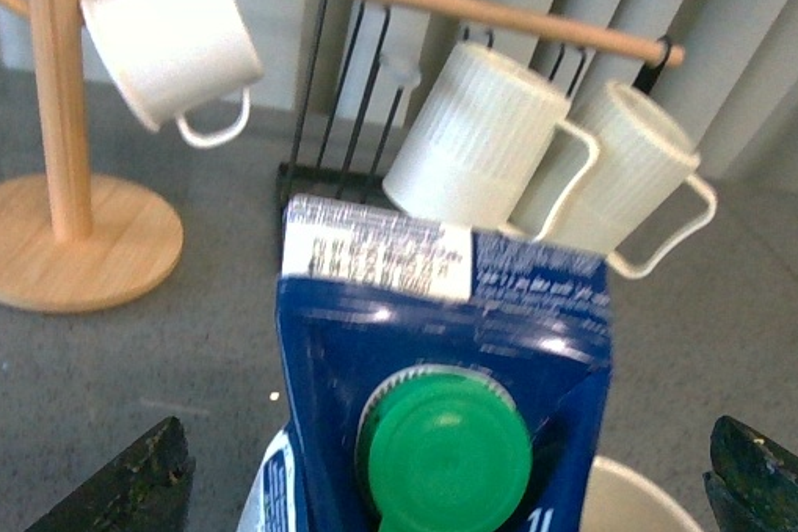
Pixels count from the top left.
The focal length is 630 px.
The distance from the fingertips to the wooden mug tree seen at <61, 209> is 32.4 centimetres.
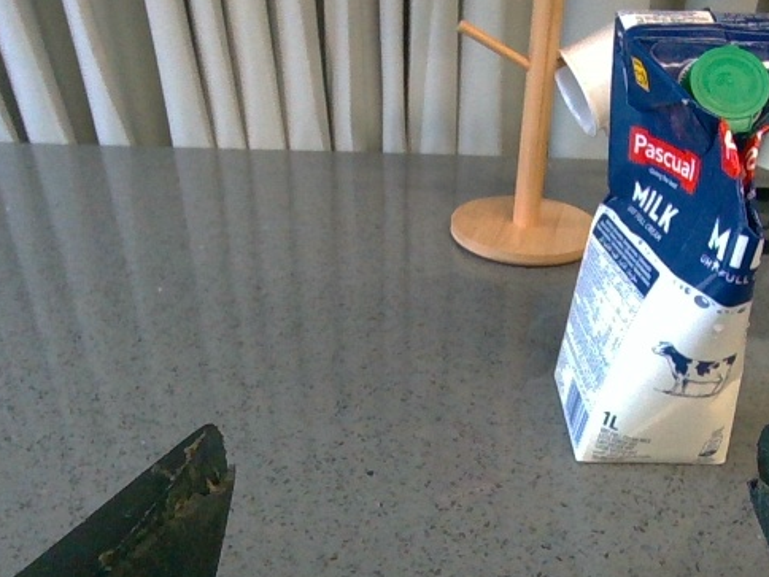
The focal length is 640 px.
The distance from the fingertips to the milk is 18.0 centimetres.
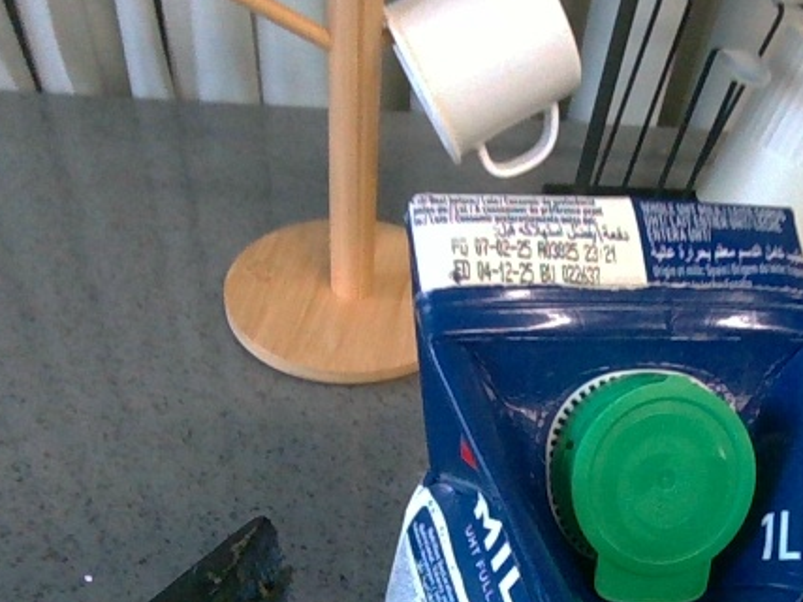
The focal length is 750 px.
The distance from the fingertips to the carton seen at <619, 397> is 1.9 centimetres.
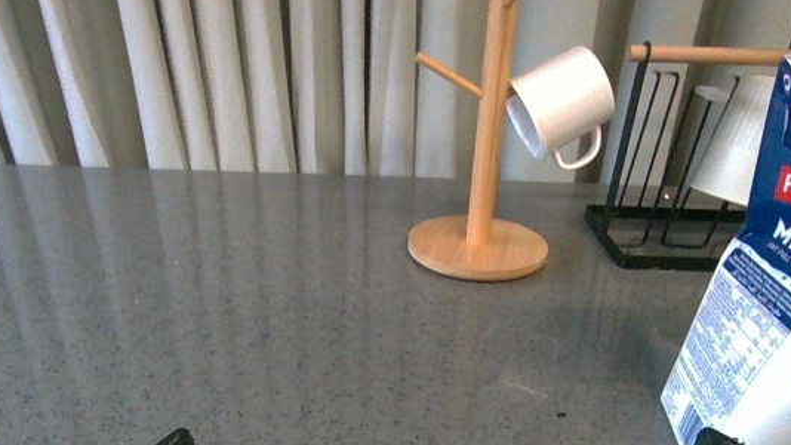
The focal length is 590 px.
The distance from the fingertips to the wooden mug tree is 41.7 centimetres.
